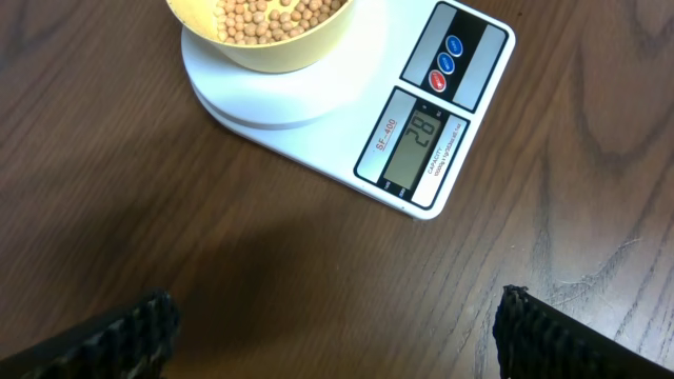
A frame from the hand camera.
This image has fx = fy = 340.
Give me the range from the camera to the point at (556, 344). Answer in centimetres. 7.4 centimetres
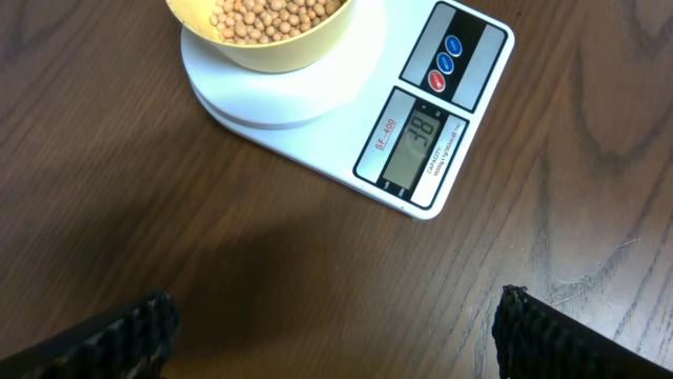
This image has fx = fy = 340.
Give me the range from the camera to the point at (385, 248). Answer in centimetres. 22.8 centimetres
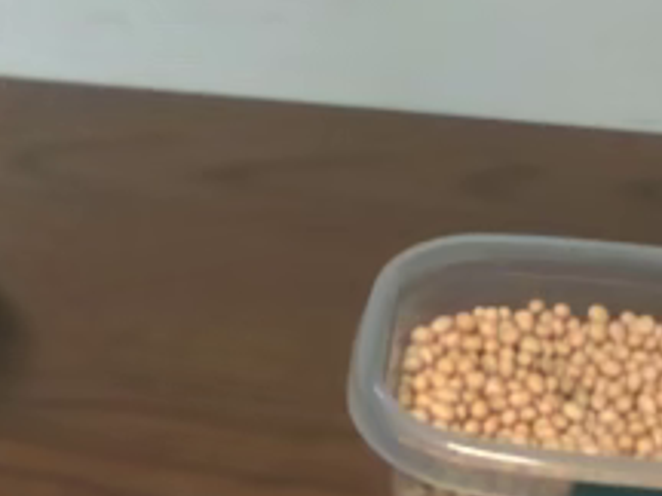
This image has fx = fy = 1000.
Give me the range from the camera to the point at (504, 96). Answer in centimetres. 59.7 centimetres
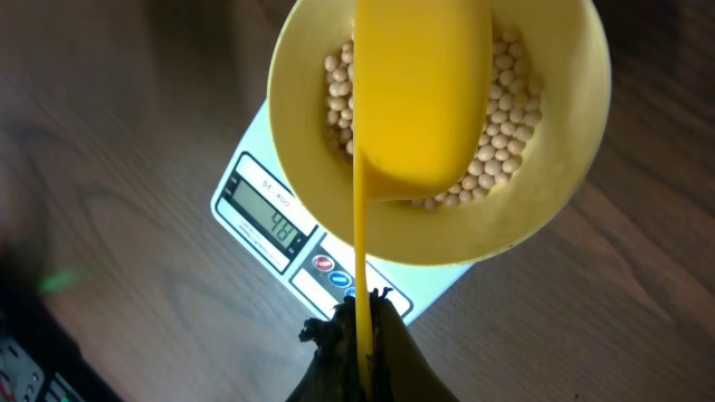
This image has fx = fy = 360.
Give me the range from the camera to the point at (104, 337). Answer in centimetres. 34.8 centimetres
